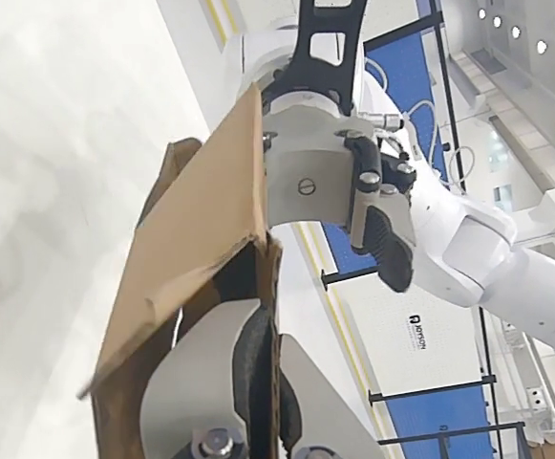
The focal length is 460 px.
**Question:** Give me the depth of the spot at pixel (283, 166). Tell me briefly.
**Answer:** Estimated at 22.9cm.

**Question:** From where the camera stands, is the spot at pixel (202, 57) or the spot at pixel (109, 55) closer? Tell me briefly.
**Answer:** The spot at pixel (109, 55), it seems.

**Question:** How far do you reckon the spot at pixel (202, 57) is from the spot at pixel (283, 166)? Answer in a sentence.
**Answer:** I'd say 256.4cm.

